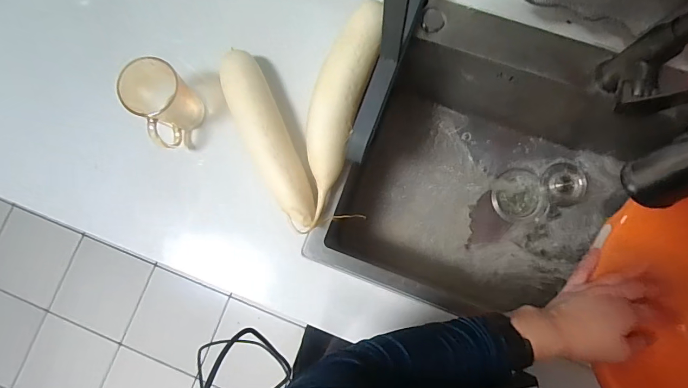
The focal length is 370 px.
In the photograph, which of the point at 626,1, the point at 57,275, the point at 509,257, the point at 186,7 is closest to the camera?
the point at 626,1

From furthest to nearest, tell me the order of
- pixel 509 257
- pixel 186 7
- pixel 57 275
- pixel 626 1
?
pixel 57 275
pixel 509 257
pixel 186 7
pixel 626 1

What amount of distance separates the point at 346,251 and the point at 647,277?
439 mm

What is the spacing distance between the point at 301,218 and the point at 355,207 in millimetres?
222

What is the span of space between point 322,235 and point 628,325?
371 mm

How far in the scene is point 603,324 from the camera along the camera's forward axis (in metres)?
0.401

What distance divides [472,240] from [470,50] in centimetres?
35.2

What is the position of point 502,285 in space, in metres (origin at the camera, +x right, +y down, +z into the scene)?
(0.301, 0.173, 0.704)

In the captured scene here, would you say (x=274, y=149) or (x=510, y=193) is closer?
(x=274, y=149)

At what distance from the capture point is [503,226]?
75.1cm

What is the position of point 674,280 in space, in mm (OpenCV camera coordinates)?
(401, 105, 449)

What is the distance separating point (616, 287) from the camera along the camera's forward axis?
43.7 cm

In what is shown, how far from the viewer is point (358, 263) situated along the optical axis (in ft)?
1.739

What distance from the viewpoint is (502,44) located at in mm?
576

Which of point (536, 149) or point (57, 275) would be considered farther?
point (57, 275)

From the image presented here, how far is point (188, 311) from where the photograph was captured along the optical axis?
156.0 centimetres

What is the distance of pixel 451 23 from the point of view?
22.46 inches

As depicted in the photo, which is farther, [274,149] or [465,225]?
[465,225]

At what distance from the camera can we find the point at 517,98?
0.752 meters

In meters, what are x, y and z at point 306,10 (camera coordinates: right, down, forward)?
(-0.069, -0.335, 0.674)

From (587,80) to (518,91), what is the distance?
191mm

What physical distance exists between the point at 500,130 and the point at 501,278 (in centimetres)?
29.3

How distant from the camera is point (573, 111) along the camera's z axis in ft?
2.387
